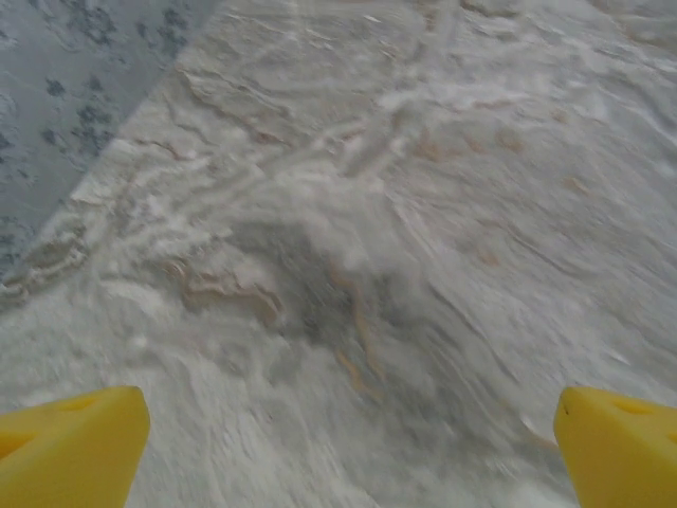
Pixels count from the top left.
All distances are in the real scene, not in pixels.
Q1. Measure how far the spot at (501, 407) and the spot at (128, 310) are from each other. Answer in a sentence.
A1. As the crow flies, the spot at (501, 407) to the spot at (128, 310) is 185 millimeters.

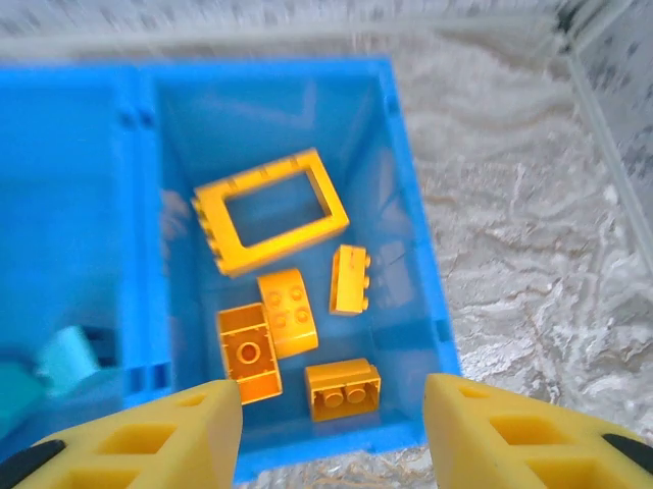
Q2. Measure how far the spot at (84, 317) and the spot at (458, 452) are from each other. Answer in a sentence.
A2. As the crow flies, the spot at (84, 317) to the spot at (458, 452) is 290 millimeters.

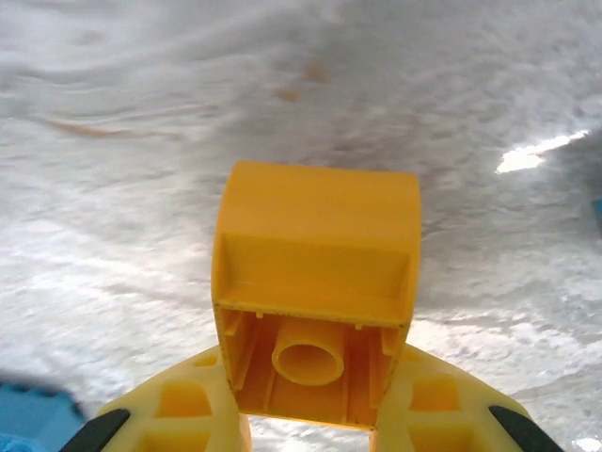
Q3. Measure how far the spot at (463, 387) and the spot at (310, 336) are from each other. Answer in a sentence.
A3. As the crow flies, the spot at (463, 387) to the spot at (310, 336) is 30 millimeters.

